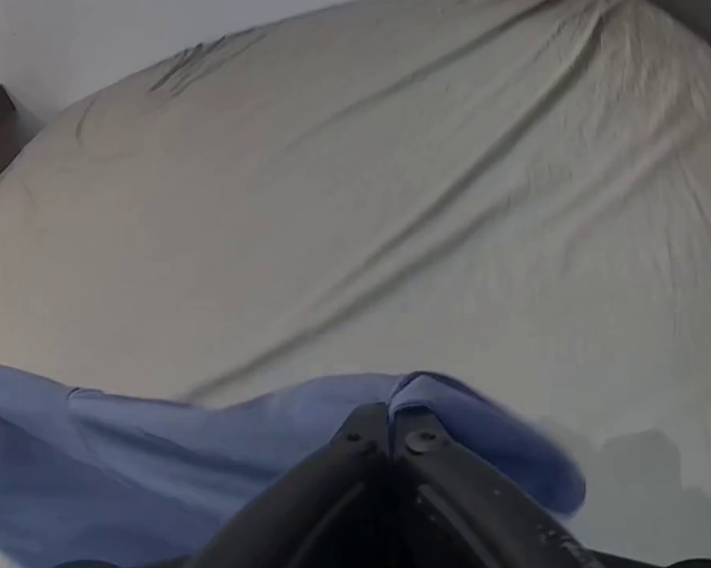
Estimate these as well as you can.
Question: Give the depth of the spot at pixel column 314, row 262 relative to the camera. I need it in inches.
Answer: 19 in

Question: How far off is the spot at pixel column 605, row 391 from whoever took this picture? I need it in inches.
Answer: 11 in

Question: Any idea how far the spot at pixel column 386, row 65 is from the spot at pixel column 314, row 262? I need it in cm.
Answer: 47 cm

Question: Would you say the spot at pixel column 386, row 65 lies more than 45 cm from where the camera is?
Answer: Yep

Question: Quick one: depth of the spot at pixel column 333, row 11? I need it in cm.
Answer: 112 cm

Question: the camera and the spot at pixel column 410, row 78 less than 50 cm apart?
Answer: Nope

